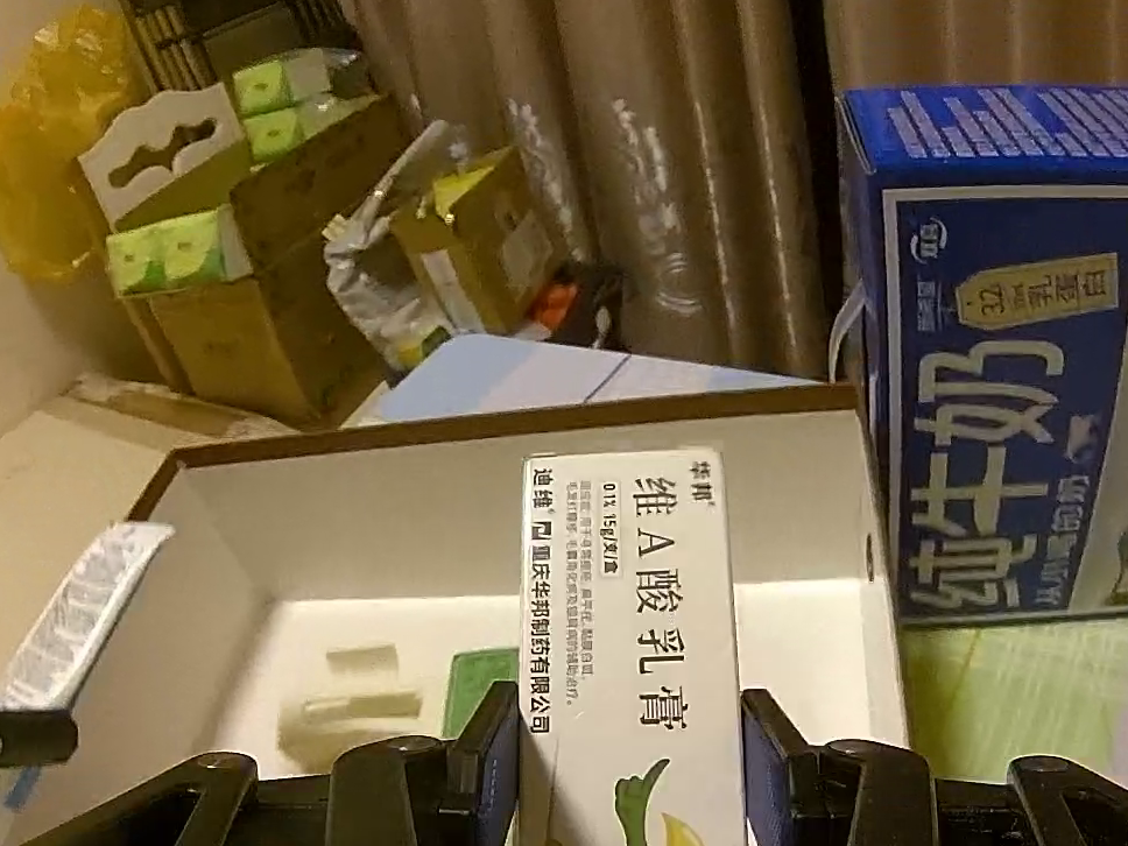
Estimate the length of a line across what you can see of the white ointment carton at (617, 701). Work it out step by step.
Physical span ~ 3.4 cm
Edge pixels: (520, 708), (739, 694)
Apparent span = sqrt((739 - 520)**2 + (708 - 694)**2) = 219 px
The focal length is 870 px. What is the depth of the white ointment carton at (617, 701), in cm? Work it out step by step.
Depth = focal length * physical span / apparent span = 870 * 3.4 / 219 = 13.5 cm
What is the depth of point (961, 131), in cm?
26.0
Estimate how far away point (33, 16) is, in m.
1.165
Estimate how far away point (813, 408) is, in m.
0.351
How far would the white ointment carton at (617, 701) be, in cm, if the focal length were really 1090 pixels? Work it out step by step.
Depth = focal length * physical span / apparent span = 1090 * 3.4 / 219 = 16.9 cm
